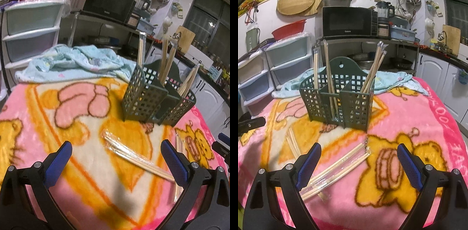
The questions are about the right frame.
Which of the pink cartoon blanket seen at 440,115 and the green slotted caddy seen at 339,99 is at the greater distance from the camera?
the pink cartoon blanket
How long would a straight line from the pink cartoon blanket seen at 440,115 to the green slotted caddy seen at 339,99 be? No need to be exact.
around 13 in
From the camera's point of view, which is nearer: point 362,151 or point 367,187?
point 367,187
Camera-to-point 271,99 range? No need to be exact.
around 28 in
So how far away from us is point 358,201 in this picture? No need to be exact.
around 6 in
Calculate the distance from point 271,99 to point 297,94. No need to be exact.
around 20 in
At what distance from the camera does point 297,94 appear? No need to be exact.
around 18 in
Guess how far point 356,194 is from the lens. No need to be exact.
around 6 in
